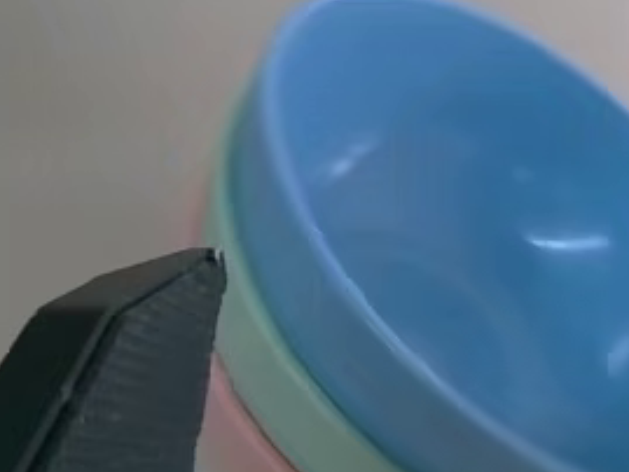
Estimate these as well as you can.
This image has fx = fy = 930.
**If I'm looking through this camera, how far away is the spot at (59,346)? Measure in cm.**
7.7 centimetres

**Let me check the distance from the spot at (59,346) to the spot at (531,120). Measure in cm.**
20.0 centimetres

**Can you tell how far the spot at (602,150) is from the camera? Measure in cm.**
25.1 centimetres

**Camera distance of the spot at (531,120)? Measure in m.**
0.255 metres

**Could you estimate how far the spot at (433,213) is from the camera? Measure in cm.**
26.0 centimetres

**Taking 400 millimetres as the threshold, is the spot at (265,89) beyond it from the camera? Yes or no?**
No

